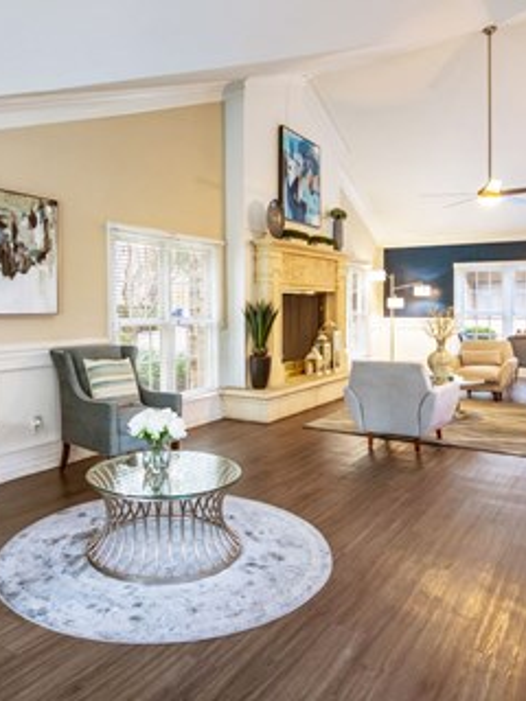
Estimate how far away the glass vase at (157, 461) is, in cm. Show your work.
Endpoints: (142, 459), (171, 459)
Actual size ~ 15.2 cm
Apparent size = 171 - 142 = 29 px
Focal length ~ 590 px
Depth = focal length * actual size / apparent size = 590 * 15.2 / 29 = 309.2 cm
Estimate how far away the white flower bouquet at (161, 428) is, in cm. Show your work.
Endpoints: (127, 428), (186, 428)
Actual size ~ 30.5 cm
Apparent size = 186 - 127 = 59 px
Depth = focal length * actual size / apparent size = 590 * 30.5 / 59 = 305.0 cm
